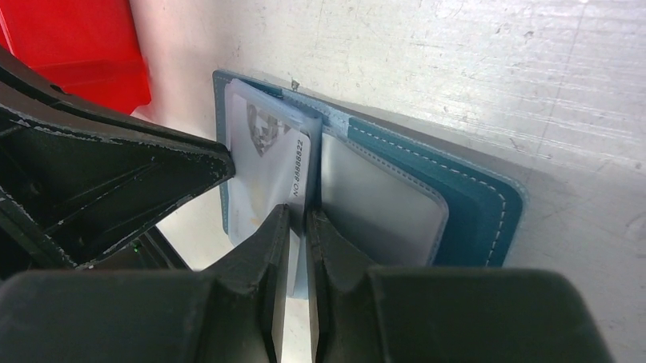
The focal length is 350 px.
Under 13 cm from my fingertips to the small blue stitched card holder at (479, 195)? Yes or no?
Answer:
Yes
